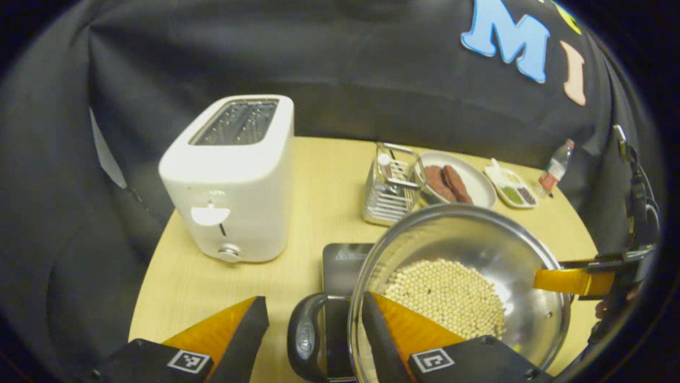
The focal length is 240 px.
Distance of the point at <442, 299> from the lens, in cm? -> about 19.4 cm
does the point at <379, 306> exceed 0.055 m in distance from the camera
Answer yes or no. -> yes
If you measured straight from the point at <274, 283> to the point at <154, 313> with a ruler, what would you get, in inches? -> about 6.0 in
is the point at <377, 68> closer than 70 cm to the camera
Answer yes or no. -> yes
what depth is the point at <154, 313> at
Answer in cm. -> about 16.1 cm
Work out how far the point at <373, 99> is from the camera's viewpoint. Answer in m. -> about 0.440 m
